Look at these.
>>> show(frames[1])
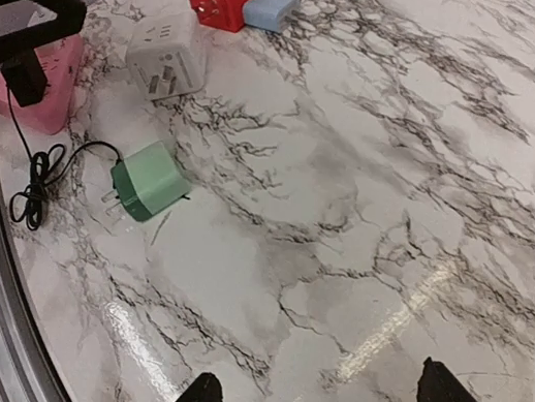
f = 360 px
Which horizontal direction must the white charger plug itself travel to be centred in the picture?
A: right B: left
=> A: right
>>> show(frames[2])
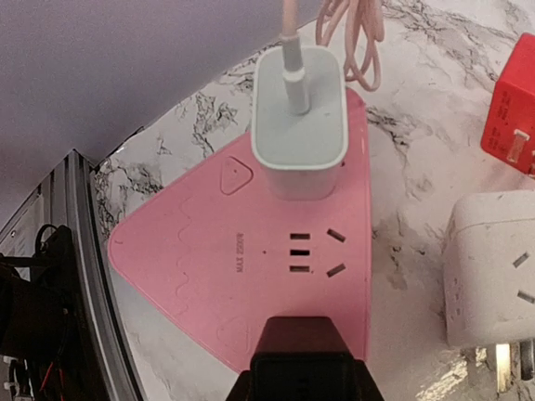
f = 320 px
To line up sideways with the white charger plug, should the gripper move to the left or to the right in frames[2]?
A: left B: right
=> B: right
